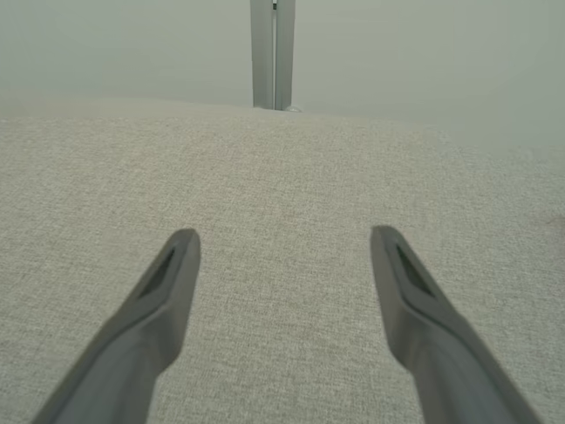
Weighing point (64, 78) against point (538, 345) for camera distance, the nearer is point (538, 345).
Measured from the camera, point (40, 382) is 7.7 in away.
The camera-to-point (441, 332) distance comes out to 3.0 in.
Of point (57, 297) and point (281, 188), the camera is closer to point (57, 297).
